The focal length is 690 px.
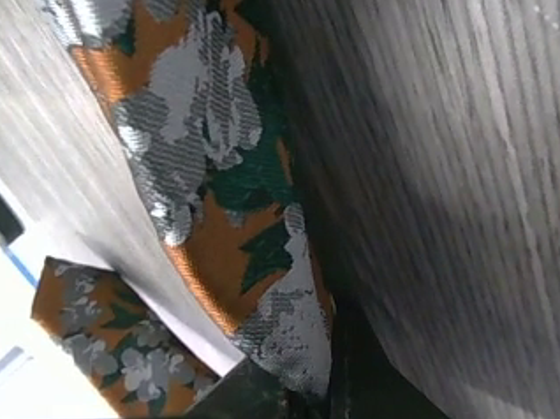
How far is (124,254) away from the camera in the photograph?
0.23 meters

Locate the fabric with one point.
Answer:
[187, 94]

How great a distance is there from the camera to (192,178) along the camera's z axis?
81 mm

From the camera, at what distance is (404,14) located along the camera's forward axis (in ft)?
0.27

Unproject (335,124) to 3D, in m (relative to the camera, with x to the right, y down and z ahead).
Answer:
(0.009, -0.013, 0.107)

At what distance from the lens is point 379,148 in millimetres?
104

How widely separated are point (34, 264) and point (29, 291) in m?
0.06

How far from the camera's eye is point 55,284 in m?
0.24

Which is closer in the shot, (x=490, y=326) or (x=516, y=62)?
(x=516, y=62)

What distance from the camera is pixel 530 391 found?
0.12 metres

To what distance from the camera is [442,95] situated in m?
0.09

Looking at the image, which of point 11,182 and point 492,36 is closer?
point 492,36

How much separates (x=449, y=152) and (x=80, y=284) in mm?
174

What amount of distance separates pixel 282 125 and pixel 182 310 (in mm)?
151

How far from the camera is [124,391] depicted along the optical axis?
225 mm

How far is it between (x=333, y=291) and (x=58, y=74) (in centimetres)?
8.2

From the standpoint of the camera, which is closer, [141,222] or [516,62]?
[516,62]

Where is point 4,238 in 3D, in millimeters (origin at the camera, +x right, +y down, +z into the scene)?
(-114, 12, 296)
